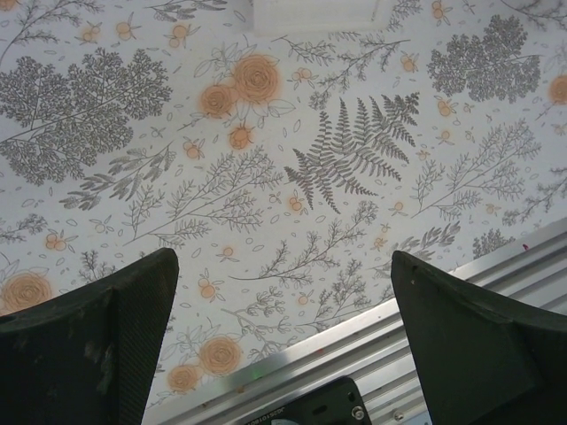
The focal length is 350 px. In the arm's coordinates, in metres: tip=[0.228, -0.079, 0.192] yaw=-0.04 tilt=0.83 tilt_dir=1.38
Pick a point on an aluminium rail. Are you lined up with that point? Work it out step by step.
Aluminium rail: at (372, 341)
Where the gripper would land if lowered vertically: (254, 223)
Error right in the picture ≈ 0.125 m
Error up in the picture ≈ -0.127 m
Picture right, in the arm's axes = (cos(yaw), sin(yaw)) = (cos(-0.04), sin(-0.04)) = (0.999, -0.040)
Picture up, in the arm's axes = (-sin(yaw), cos(yaw)) = (0.040, 0.999)
Move = error right · picture right + error up · picture up = 0.125 · (0.999, -0.040) + (-0.127) · (0.040, 0.999) = (0.120, -0.132) m
New position = tip + move = (0.228, -0.079) + (0.120, -0.132) = (0.348, -0.211) m
Distance to move = √(0.120² + (-0.132)²) = 0.178 m
Lined up (within 0.02 m)? 0.178 ≥ 0.02, so no
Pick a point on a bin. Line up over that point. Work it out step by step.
Bin: at (314, 13)
Where the gripper would land if lowered vertically: (254, 223)
Error right in the picture ≈ 0.047 m
Error up in the picture ≈ 0.175 m
Picture right, in the arm's axes = (cos(yaw), sin(yaw)) = (cos(-0.04), sin(-0.04)) = (0.999, -0.040)
Picture up, in the arm's axes = (-sin(yaw), cos(yaw)) = (0.040, 0.999)
Move = error right · picture right + error up · picture up = 0.047 · (0.999, -0.040) + 0.175 · (0.040, 0.999) = (0.054, 0.173) m
New position = tip + move = (0.228, -0.079) + (0.054, 0.173) = (0.282, 0.094) m
Distance to move = √(0.054² + 0.173²) = 0.181 m
Lined up to begin with (within 0.02 m)? 0.181 ≥ 0.02, so no
